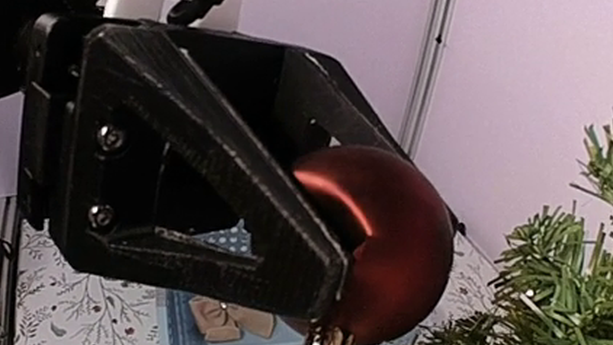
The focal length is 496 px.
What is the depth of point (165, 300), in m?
0.516
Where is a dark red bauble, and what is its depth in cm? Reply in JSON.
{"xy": [382, 239], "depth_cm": 9.3}
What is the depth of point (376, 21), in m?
0.802
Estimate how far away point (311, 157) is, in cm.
10.5
